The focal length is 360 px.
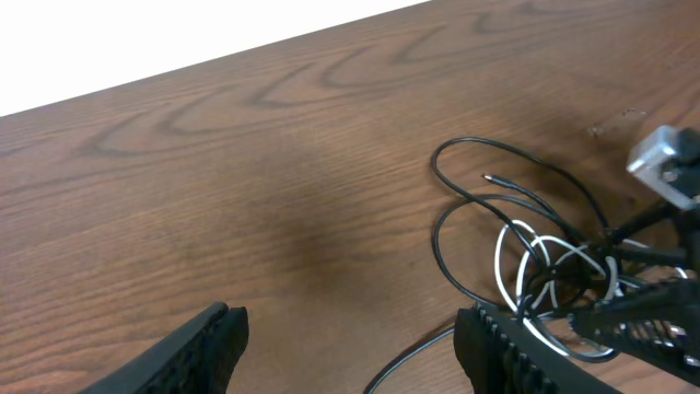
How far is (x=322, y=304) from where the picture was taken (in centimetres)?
31.4

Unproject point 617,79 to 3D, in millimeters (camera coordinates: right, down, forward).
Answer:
(339, -151, 450)

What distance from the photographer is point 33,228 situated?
0.359m

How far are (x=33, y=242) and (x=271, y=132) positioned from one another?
0.862 ft

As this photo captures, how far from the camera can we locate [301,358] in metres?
0.292

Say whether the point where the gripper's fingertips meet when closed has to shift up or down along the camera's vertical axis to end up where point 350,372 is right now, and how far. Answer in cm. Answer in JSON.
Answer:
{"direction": "down", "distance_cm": 10.8}

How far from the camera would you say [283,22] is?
0.484 m

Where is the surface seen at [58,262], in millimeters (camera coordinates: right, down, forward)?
(-284, 62, 340)

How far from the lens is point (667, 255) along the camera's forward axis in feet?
0.887

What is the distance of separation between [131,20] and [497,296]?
19.57 inches

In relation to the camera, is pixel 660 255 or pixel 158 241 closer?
pixel 660 255

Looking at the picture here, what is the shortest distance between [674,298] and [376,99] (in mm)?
338

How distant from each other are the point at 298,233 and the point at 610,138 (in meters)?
0.368

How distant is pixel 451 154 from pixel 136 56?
0.409 m

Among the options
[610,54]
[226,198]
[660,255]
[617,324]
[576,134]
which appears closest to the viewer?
[617,324]

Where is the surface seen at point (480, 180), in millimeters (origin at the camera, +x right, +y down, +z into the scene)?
(136, -19, 377)

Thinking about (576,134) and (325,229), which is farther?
(576,134)

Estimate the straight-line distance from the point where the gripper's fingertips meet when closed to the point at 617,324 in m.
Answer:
0.210

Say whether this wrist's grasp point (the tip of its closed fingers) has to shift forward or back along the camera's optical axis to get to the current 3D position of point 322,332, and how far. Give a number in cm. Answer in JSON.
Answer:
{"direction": "forward", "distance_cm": 20.7}

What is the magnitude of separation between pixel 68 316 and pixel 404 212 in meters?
0.322

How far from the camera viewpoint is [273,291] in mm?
321

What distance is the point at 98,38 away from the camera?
415mm

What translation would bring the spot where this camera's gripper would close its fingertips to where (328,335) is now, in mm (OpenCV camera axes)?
(-19, 83, 206)

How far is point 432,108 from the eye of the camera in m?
0.430

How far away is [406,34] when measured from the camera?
0.504 m

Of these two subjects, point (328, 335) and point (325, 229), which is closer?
point (328, 335)

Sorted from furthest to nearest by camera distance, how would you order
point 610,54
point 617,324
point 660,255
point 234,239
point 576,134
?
point 610,54 > point 576,134 > point 234,239 > point 660,255 > point 617,324
